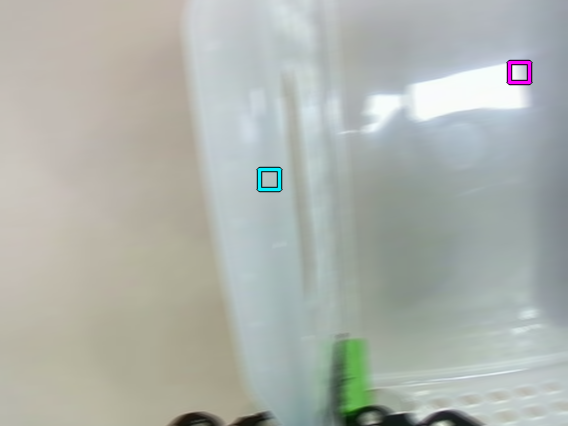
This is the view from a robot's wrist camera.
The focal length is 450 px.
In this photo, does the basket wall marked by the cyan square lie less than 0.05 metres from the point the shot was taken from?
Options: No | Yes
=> No
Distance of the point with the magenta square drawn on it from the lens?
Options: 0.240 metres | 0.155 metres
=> 0.155 metres
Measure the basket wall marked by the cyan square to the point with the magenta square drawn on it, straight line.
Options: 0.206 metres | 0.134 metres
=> 0.134 metres
